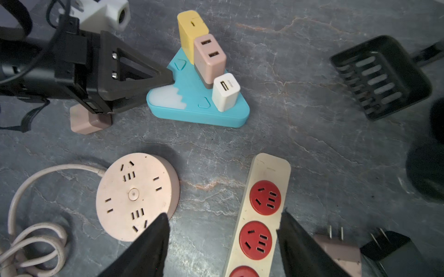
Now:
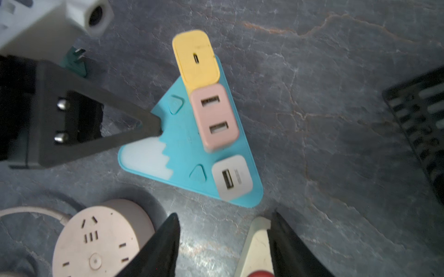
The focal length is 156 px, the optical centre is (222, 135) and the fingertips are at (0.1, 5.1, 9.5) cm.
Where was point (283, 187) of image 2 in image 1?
[273, 132]
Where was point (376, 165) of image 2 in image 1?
[334, 111]
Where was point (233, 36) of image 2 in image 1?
[229, 32]
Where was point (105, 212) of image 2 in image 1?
[140, 156]
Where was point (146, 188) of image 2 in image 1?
[168, 145]
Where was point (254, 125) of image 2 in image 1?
[249, 92]
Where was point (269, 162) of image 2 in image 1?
[262, 116]
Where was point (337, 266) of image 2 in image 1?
[315, 181]
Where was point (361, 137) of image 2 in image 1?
[323, 94]
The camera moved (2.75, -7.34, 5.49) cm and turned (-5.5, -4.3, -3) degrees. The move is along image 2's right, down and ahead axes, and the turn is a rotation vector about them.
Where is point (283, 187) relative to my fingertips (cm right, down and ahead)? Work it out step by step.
Same point in image 1: (273, 132)
Lens distortion: small
Without the rotation = (273, 132) rotated by (5.5, 4.3, 3) degrees = (287, 120)
Shift in y = 120 − 187 = -67 px
Pixels from centre = 120 − 135 = -15 px
Depth = (focal length × move down − pixels from centre × move ahead) ÷ shift = (156 × (-7.34) − (-15) × 5.49) ÷ (-67) = (-1145.04 − (-82.35)) ÷ (-67) = -1062.69 ÷ (-67) = 15.9 cm
Right of the camera ≈ 6.3 cm
Down from the camera ≈ 5.0 cm
From the fingertips = (right, down, depth) − fingertips = (6.3, 5.0, 15.9) − (0.1, 5.1, 9.5) = (6.2, -0.1, 6.4) cm
Would closing now pinch that exact spot? no
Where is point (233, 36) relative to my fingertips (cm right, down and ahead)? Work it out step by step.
Same point in image 1: (229, 32)
Lens distortion: small, but non-square pixels can throw off triangulation
Estimated depth ≈ 19.8 cm
Right of the camera ≈ 1.4 cm
Down from the camera ≈ -11.8 cm
From the fingertips = (right, down, depth) − fingertips = (1.4, -11.8, 19.8) − (0.1, 5.1, 9.5) = (1.3, -16.9, 10.3) cm
Would closing now pinch that exact spot? no
